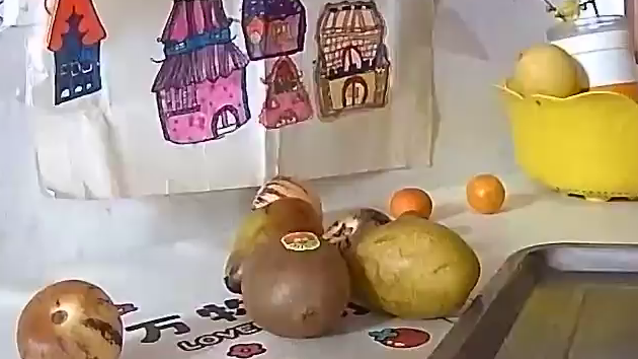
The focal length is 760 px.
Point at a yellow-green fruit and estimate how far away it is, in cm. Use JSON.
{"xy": [414, 268], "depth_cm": 39.1}
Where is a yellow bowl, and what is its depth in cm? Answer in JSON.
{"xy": [605, 139], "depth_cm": 62.9}
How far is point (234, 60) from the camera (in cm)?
56.4
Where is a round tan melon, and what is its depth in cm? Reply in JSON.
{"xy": [70, 332], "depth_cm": 31.6}
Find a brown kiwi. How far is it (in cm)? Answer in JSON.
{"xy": [296, 288], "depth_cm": 37.5}
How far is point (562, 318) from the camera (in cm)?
40.3
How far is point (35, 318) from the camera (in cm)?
31.8
